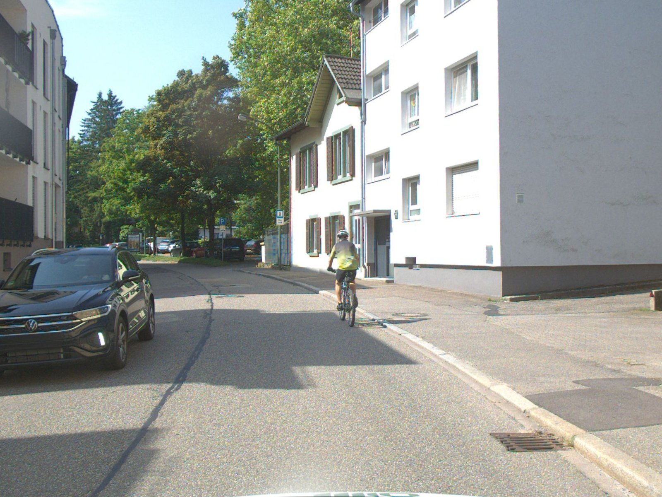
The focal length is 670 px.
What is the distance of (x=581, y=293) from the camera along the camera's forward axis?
17633mm

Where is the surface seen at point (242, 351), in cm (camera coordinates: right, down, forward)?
(-128, 142, 966)

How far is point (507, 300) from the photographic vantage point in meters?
17.0

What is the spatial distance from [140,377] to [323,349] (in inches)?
114

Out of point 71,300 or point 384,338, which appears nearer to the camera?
point 71,300

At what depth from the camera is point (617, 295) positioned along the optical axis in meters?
17.1

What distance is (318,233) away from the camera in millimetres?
30798

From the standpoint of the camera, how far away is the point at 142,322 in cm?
1015

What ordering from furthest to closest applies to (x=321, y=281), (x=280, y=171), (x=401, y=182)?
1. (x=280, y=171)
2. (x=321, y=281)
3. (x=401, y=182)

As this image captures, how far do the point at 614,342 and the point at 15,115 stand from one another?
74.0 feet

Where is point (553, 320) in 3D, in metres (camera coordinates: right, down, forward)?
(4.37, 1.34, 13.10)

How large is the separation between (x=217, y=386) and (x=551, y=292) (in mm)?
12237

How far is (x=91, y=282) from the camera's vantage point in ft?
31.1

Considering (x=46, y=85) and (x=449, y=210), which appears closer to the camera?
(x=449, y=210)

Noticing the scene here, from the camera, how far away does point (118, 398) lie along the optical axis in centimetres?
689

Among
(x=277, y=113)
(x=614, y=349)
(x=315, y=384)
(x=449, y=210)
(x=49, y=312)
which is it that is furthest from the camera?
(x=277, y=113)

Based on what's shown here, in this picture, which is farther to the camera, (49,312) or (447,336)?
(447,336)

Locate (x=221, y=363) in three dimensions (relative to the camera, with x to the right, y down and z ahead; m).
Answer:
(-1.43, 1.44, 8.78)

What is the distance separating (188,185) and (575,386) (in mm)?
42799

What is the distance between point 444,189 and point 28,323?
1376cm

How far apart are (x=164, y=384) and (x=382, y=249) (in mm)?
18103

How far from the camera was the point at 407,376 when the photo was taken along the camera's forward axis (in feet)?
25.7

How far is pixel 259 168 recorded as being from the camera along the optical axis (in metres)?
47.2
